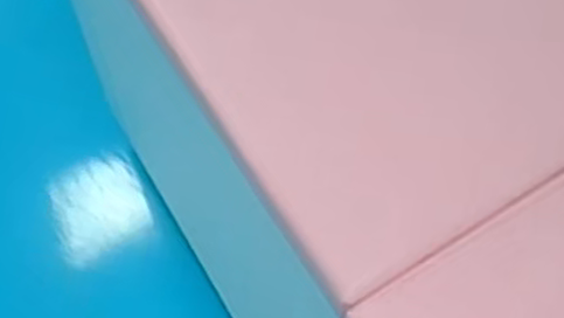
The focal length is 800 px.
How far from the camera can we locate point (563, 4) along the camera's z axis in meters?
0.897

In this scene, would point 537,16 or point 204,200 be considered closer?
point 537,16

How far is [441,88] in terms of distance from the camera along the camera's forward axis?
972 mm

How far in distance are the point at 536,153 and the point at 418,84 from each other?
0.173 metres

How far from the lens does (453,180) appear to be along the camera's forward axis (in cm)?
96.2

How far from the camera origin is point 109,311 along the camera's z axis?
175.3cm

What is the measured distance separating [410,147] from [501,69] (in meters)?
0.150

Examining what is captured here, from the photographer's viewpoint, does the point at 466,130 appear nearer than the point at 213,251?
Yes

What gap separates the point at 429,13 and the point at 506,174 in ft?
0.731

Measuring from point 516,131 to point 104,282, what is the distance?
3.525ft

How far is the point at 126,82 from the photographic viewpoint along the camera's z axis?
1455 mm

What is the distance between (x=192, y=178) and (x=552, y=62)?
0.727 meters

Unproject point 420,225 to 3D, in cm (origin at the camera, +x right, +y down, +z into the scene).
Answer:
(17.0, 8.1, 97.1)

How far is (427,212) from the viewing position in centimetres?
96.8

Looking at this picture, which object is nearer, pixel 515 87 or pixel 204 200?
pixel 515 87

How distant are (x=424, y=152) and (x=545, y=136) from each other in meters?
0.155

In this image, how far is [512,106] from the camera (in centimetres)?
92.9

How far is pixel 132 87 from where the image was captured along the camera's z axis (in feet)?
4.773

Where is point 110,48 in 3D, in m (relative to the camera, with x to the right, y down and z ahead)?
(-0.293, -0.194, 1.444)

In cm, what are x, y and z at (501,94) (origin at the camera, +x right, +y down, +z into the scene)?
(26.4, -7.7, 93.5)

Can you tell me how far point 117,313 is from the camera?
1740mm
